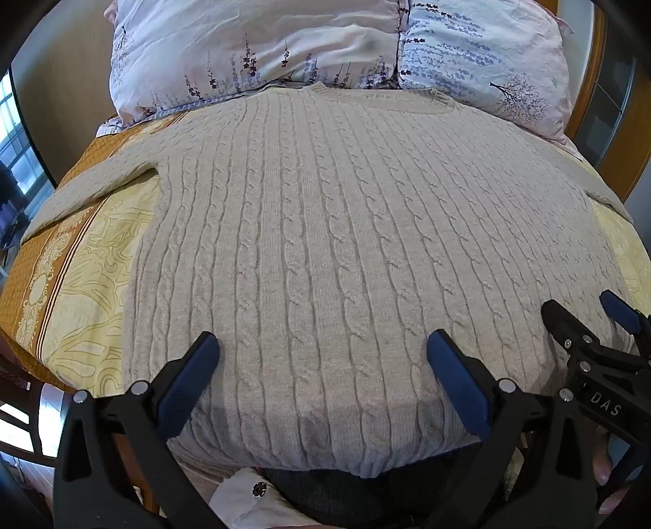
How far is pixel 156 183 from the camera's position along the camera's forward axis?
187 millimetres

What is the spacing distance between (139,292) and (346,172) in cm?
16.5

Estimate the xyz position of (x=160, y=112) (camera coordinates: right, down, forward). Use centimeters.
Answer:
(-30.6, -28.3, 32.4)

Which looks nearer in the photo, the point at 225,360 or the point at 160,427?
the point at 160,427

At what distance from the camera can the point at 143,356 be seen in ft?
0.32

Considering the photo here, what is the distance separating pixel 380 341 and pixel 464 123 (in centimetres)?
31.5

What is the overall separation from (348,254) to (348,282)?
1.8cm

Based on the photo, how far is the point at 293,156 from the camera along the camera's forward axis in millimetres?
193

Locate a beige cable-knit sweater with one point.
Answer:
[326,228]

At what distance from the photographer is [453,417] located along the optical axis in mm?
86

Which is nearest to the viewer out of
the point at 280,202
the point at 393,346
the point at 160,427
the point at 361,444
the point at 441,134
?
the point at 160,427

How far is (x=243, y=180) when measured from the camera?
173 mm

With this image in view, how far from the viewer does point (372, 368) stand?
0.10 metres

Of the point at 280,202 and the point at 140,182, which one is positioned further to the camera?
the point at 140,182

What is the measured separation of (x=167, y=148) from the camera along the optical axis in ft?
0.72

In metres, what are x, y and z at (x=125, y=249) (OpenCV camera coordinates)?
(-0.154, -0.012, 0.147)

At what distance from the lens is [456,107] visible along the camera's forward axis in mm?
286

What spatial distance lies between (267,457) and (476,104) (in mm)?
502
